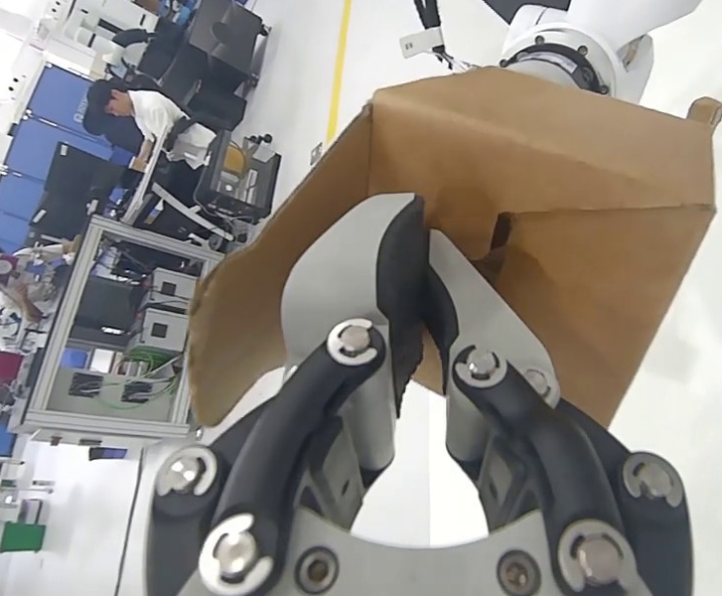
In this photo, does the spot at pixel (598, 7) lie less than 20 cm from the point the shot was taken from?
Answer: no
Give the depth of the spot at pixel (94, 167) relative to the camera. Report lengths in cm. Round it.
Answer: 290 cm
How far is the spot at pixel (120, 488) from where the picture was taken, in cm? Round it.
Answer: 410 cm
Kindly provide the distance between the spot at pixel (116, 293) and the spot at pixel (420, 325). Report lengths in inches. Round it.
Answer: 147 in
